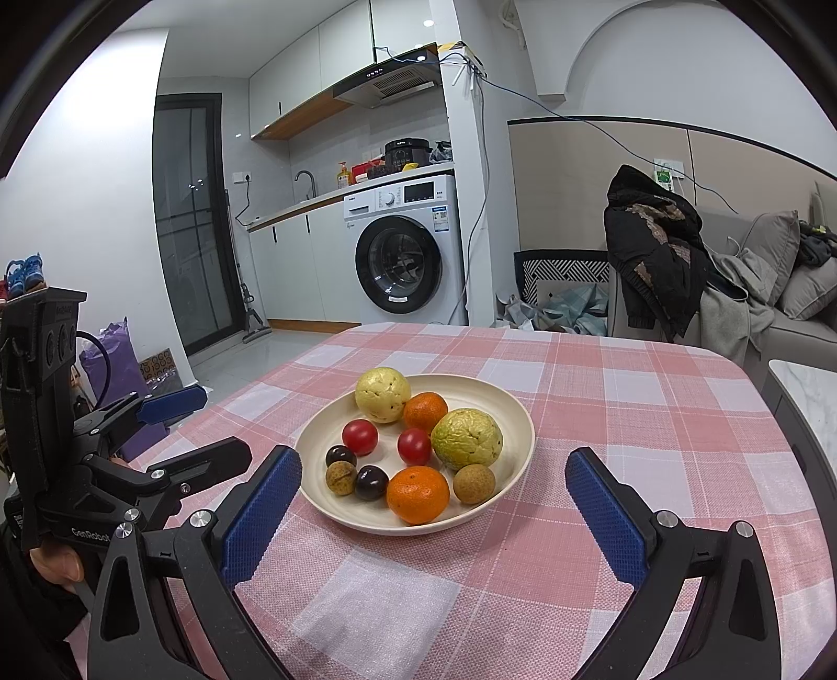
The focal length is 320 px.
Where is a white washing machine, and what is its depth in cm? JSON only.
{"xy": [399, 263], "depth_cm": 166.5}
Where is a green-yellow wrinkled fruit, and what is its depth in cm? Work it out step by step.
Location: (466, 438)
Edges: (432, 443), (501, 433)
Span in the image = sqrt((501 - 432)^2 + (443 - 433)^2) = 70 px
Physical span: about 5.0 cm
Depth = focal length * physical span / span in the image = 320 * 5.0 / 70 = 22.9 cm
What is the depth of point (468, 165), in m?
1.18
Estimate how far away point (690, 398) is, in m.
0.27
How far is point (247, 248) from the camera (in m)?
2.12
